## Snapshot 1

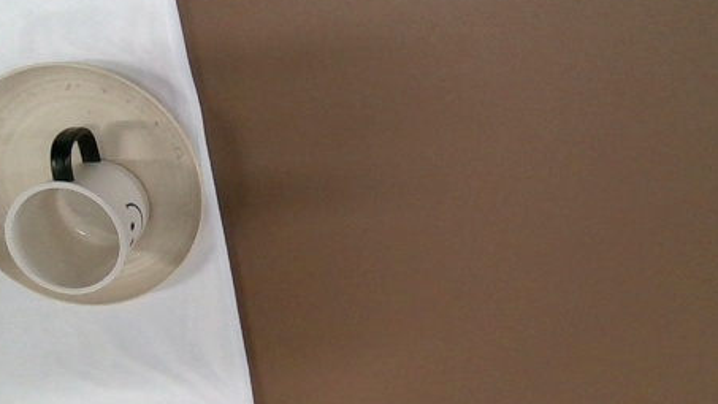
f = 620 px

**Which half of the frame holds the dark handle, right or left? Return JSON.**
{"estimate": "left"}

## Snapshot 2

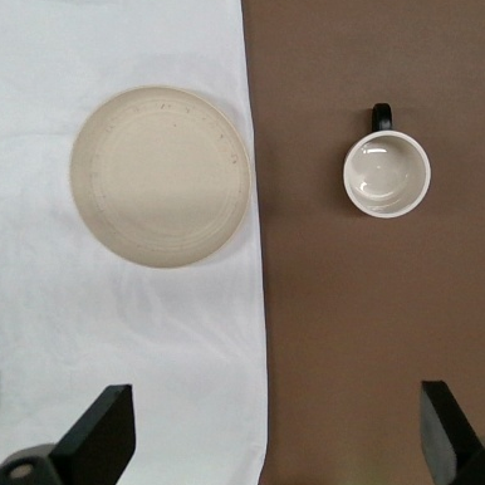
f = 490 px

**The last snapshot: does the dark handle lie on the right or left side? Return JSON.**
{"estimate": "right"}

